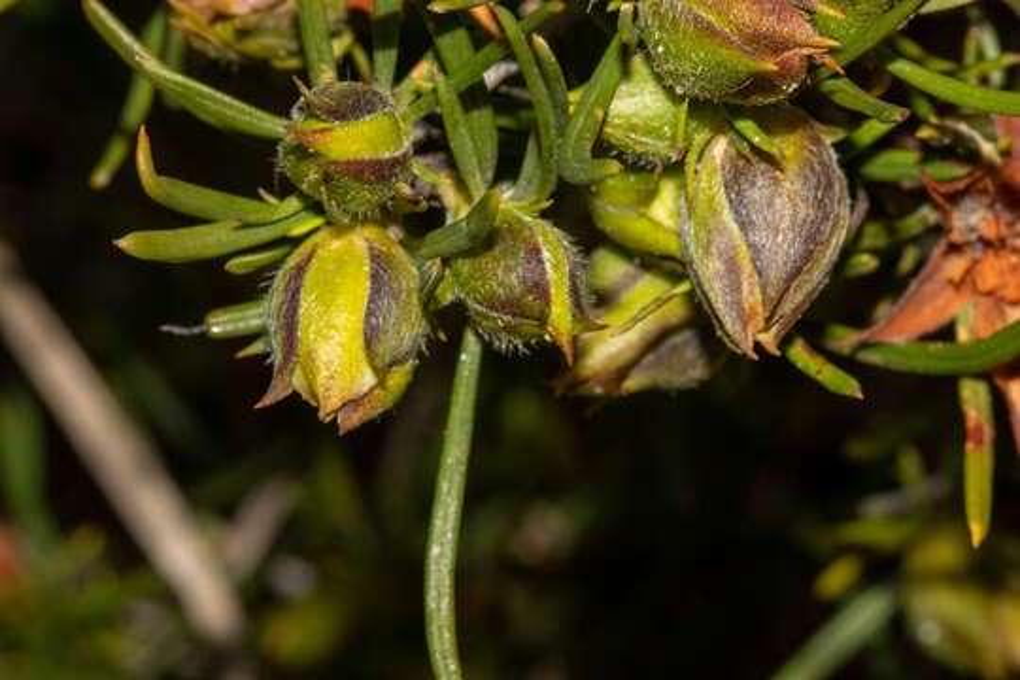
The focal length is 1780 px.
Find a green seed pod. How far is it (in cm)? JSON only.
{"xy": [764, 229], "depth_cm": 7.9}
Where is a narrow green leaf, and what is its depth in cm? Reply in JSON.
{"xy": [977, 442], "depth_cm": 9.0}
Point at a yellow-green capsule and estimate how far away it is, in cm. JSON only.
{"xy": [344, 323], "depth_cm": 8.0}
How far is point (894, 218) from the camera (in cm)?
9.4
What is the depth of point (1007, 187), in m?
0.089
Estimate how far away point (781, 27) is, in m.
0.075
